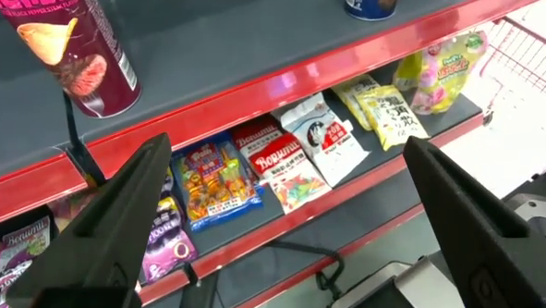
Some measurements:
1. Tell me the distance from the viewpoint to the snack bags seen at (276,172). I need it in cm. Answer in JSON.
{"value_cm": 69.3}
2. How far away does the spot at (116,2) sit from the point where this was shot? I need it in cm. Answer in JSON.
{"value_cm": 43.6}
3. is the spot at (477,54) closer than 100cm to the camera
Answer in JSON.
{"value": true}
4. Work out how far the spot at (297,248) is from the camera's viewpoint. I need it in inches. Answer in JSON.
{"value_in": 40.3}
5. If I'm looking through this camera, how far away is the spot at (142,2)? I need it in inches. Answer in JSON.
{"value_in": 17.1}
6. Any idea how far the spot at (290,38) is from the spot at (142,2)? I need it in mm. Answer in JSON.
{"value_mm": 235}
